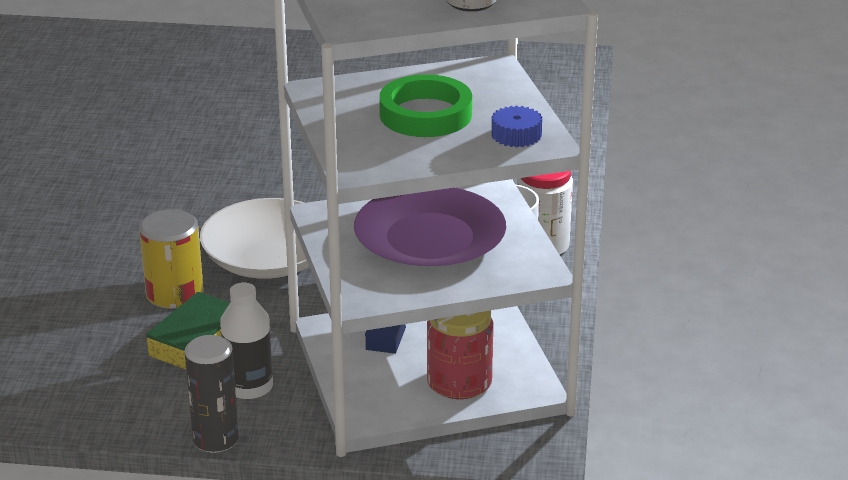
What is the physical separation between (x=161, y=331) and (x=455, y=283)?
1.328ft

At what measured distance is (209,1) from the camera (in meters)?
4.784

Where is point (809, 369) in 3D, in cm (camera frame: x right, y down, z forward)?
(73.6, 24.7, 337.9)

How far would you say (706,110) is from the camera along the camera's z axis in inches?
167.60

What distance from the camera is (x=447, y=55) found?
288.2 cm

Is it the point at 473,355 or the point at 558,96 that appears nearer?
the point at 473,355

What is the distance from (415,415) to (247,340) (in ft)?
0.705

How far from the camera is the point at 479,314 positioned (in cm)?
204.4

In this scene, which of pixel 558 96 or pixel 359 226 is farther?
pixel 558 96

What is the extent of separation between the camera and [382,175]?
6.112 feet

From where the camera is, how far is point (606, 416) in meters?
3.257

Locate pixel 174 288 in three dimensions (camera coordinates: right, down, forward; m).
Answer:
(-0.317, 0.062, 2.249)

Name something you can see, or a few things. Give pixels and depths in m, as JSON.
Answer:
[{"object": "jar", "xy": [460, 355], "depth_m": 2.040}, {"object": "plate", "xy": [430, 227], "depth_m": 2.082}]

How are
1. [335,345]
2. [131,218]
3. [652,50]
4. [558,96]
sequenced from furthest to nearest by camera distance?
1. [652,50]
2. [558,96]
3. [131,218]
4. [335,345]

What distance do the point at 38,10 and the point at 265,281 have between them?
2.636m

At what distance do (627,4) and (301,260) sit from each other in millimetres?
2594

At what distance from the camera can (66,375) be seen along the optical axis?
2152mm

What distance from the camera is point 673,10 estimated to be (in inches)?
186.30
